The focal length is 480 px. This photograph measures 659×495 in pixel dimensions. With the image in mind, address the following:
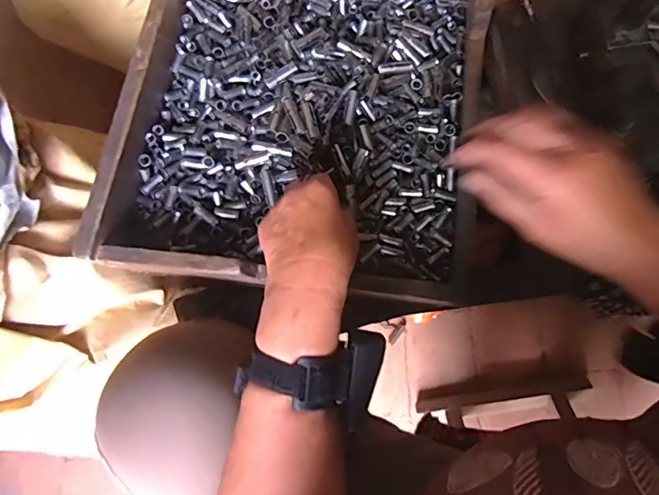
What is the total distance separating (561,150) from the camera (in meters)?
0.285

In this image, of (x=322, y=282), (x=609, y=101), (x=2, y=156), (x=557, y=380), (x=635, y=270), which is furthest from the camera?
(x=557, y=380)

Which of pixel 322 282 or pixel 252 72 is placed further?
pixel 252 72

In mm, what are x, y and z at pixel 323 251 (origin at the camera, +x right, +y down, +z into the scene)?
(-3, 0, 364)

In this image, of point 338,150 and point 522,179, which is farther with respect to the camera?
point 338,150

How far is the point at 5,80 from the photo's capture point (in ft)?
3.243

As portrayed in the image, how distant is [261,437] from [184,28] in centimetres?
42.0

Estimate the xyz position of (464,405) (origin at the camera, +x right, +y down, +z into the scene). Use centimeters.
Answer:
(22.1, 24.9, 80.3)

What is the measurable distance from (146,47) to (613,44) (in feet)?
1.449

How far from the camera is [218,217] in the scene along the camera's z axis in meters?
0.482

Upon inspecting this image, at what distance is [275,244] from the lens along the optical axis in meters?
0.393

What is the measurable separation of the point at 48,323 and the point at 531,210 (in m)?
0.487

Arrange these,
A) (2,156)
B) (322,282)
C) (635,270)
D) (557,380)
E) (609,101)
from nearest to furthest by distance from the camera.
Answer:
1. (635,270)
2. (322,282)
3. (609,101)
4. (2,156)
5. (557,380)

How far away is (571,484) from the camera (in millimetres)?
318

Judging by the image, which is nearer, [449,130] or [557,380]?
[449,130]

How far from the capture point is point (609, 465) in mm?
327

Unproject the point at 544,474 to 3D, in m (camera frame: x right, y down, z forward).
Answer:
(0.143, 0.146, 0.329)

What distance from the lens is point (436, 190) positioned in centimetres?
47.9

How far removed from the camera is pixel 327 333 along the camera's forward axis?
354mm

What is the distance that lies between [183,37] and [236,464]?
1.367 ft

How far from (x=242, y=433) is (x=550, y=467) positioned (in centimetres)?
21.1

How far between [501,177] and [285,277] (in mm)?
171

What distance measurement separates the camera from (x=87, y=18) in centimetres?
73.0
